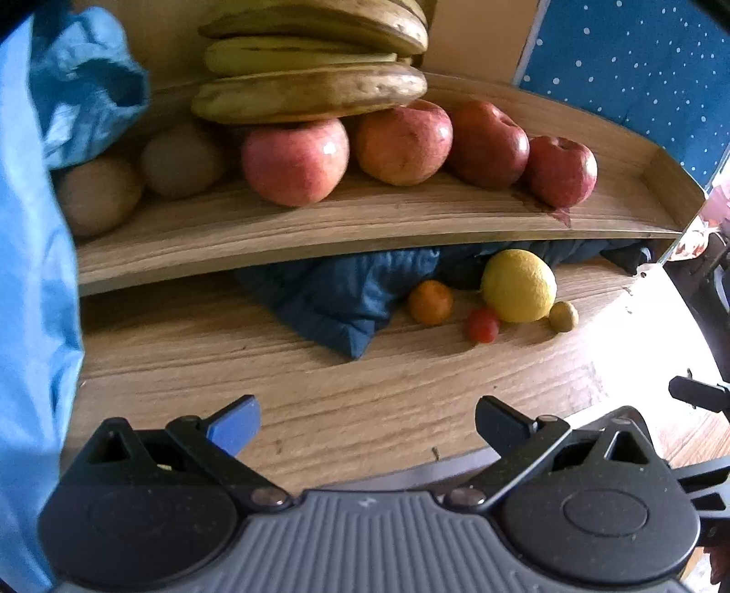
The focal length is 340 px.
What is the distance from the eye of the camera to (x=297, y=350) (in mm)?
220

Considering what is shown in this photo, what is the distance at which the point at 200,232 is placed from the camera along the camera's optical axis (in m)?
0.177

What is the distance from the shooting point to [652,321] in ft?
0.940

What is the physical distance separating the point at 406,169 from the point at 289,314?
121 millimetres

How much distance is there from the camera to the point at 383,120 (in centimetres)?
18.0

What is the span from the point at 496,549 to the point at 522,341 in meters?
0.230

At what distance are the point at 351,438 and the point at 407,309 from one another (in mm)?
104

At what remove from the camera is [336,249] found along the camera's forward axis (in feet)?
0.633

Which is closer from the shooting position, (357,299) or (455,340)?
(357,299)

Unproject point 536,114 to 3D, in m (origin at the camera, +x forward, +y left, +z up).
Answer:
(0.246, -0.158, 0.188)

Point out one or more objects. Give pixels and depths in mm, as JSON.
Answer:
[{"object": "wooden bench", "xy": [319, 378], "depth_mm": 211}]

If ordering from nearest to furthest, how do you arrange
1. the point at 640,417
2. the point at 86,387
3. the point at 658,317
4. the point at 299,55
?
1. the point at 299,55
2. the point at 86,387
3. the point at 640,417
4. the point at 658,317

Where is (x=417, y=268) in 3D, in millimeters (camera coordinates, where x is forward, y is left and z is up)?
(221, -33, 31)

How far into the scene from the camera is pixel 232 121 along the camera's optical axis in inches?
5.75

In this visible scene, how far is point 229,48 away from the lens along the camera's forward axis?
13.2 centimetres

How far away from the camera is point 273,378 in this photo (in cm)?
20.6

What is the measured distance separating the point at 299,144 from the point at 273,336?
12.5 cm

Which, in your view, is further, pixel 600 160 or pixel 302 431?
pixel 600 160
